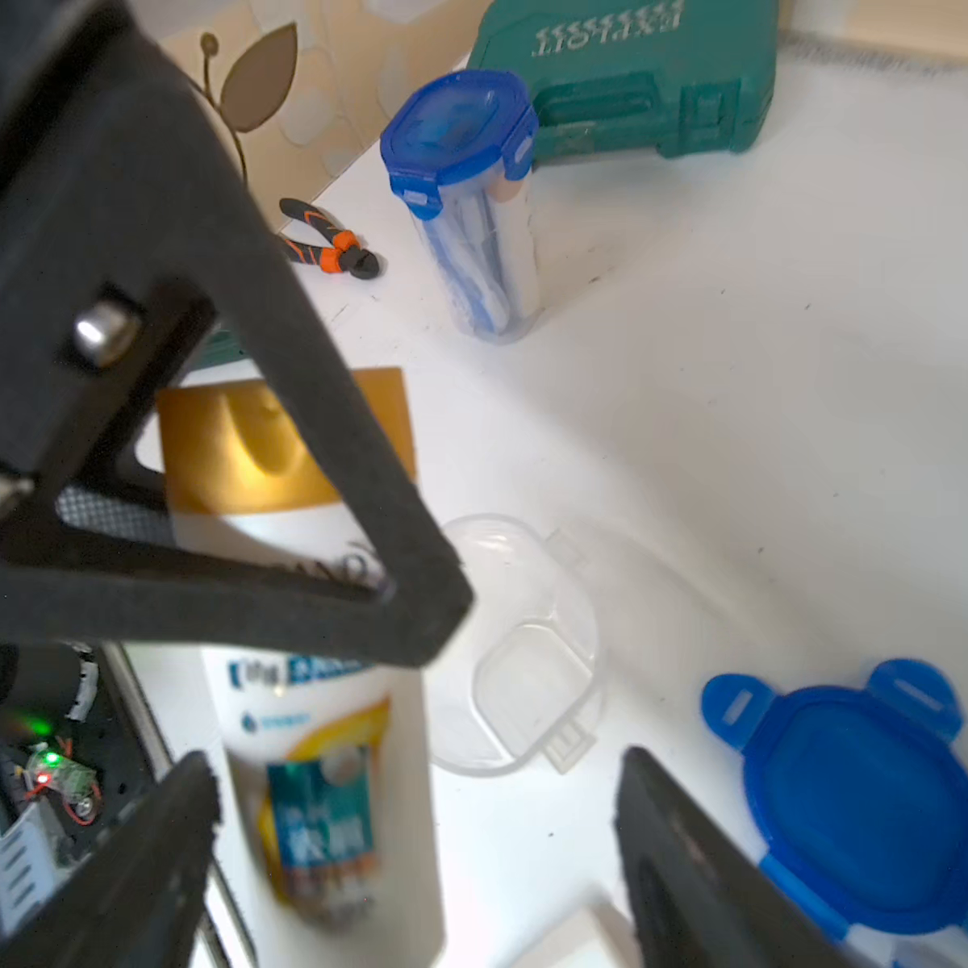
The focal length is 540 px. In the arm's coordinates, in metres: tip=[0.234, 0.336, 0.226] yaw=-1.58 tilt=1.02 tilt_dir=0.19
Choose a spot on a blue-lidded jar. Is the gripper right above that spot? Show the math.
Blue-lidded jar: at (456, 146)
Going straight down, the gripper lands at: (541, 804)
Error right in the image ~ 0.003 m
Error up in the image ~ 0.289 m
Image right, in the arm's axes = (cos(yaw), sin(yaw)) = (cos(-1.58), sin(-1.58)) = (-0.009, -1.000)
Image up, in the arm's axes = (-sin(yaw), cos(yaw)) = (1.000, -0.009)
Move = error right * image right + error up * image up = 0.003 * (-0.009, -1.000) + 0.289 * (1.000, -0.009) = (0.289, -0.006) m
Goal = tip + move = (0.234, 0.336) + (0.289, -0.006) = (0.523, 0.330) m
Length of the move = sqrt(0.289**2 + (-0.006)**2) = 0.289 m
Lined up (within 0.02 m)? 0.289 >= 0.02, so no
